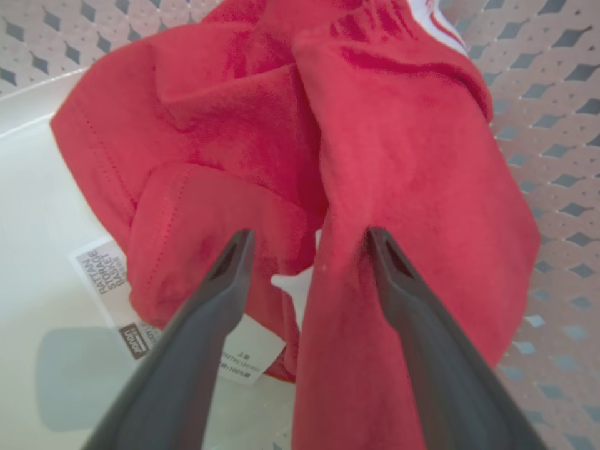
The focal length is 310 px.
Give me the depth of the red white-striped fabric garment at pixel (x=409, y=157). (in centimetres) Somewhere near 10.4 centimetres.
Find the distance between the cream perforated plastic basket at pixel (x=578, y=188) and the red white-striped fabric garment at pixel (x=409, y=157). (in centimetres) Around 6.6 centimetres.
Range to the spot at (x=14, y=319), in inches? 5.5 inches, roughly.
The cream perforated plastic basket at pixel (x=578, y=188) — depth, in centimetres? I'd say 10.4 centimetres.
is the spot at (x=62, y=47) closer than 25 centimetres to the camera yes
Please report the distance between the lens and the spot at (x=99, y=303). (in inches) 5.8 inches from the camera.
